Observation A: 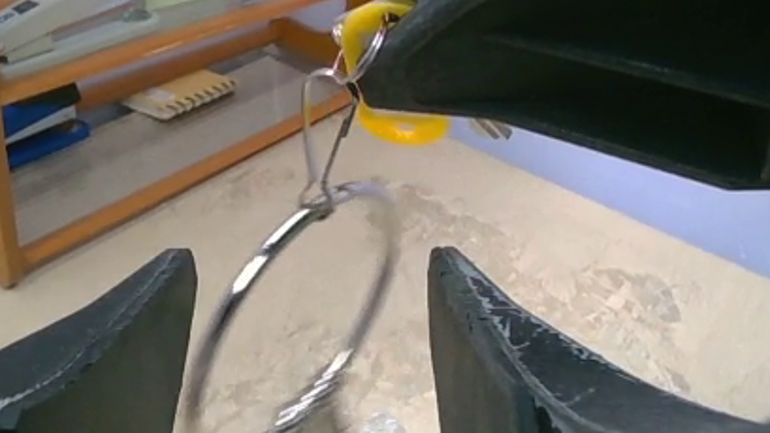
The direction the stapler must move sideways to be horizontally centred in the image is right.
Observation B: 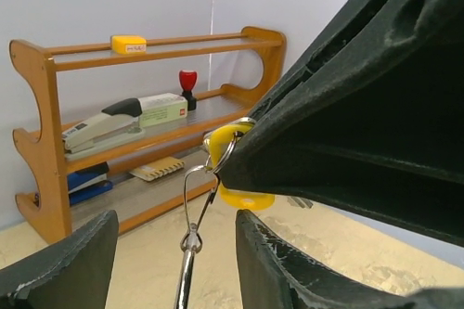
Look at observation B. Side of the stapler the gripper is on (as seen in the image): right
